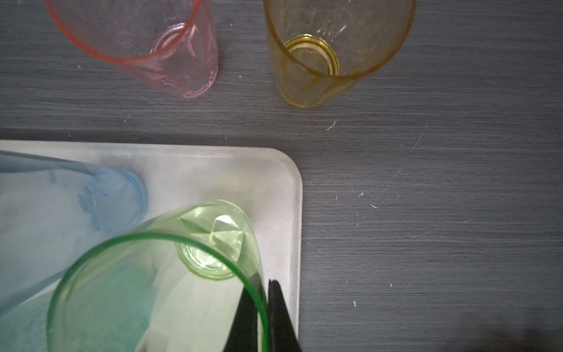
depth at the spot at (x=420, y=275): 8.2 inches
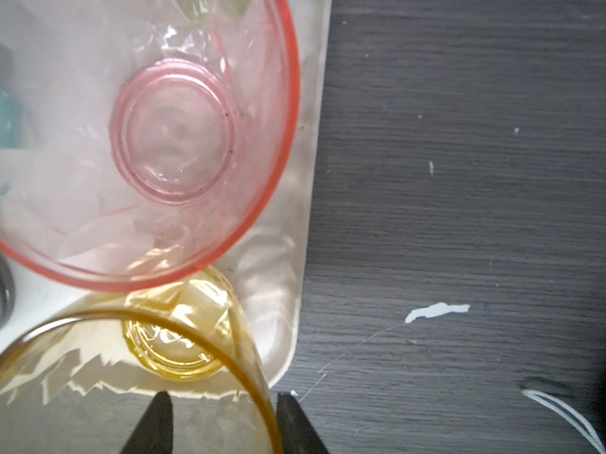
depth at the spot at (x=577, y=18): 7.0 inches
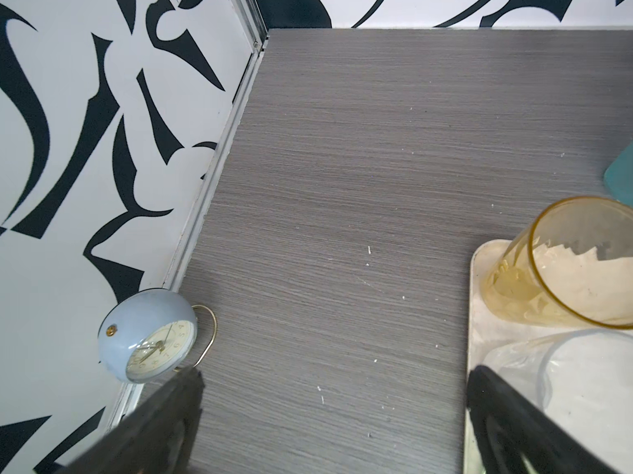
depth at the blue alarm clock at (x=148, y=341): 11.0 inches
